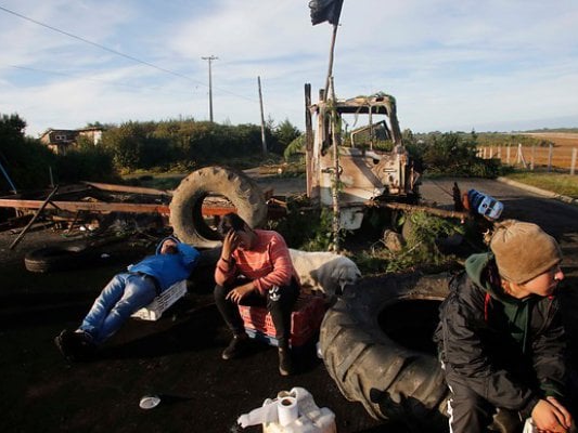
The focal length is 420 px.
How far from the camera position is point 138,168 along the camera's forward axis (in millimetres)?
25263

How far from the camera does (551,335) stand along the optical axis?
209 cm

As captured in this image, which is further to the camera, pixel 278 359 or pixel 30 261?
pixel 30 261

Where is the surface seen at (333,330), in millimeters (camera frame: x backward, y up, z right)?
(-2835, -767, 296)

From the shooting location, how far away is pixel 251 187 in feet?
18.1

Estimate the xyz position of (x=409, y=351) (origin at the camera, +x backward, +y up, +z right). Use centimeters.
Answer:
(-252, -80, 71)

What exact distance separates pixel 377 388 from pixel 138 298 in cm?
222

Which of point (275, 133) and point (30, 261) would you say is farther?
point (275, 133)

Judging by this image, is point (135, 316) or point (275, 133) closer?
point (135, 316)

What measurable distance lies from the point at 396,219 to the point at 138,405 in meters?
4.61

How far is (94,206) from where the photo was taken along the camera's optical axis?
6699 mm

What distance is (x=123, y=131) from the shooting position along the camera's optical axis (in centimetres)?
2611

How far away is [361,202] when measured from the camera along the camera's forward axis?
6585 millimetres

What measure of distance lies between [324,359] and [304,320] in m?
0.54

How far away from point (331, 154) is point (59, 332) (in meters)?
4.48

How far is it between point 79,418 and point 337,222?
3.30 m

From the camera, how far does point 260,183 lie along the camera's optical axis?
57.5 ft

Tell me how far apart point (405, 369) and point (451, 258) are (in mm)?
3022

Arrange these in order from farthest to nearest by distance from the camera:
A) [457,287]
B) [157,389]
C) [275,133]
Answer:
[275,133] > [157,389] > [457,287]

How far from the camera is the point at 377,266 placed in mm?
4805

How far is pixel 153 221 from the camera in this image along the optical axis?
25.6 feet

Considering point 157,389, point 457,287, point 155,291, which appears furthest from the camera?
point 155,291

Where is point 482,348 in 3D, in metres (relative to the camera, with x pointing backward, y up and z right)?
(-1.97, -0.61, 0.88)
